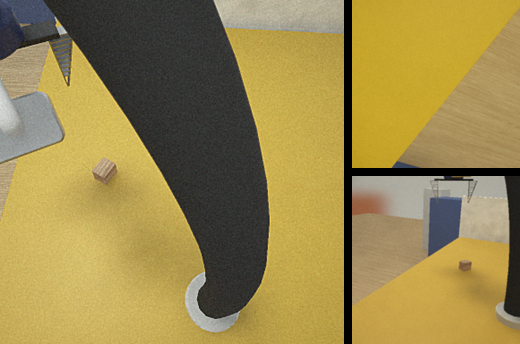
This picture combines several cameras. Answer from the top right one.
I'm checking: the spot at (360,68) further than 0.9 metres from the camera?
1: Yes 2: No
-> 2
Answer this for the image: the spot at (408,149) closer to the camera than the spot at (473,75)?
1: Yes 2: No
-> 2
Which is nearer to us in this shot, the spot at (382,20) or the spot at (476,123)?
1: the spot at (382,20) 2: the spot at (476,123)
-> 1
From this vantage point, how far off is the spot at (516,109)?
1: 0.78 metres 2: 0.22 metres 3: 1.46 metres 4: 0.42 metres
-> 3
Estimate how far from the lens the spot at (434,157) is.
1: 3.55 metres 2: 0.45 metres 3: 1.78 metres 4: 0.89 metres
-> 3
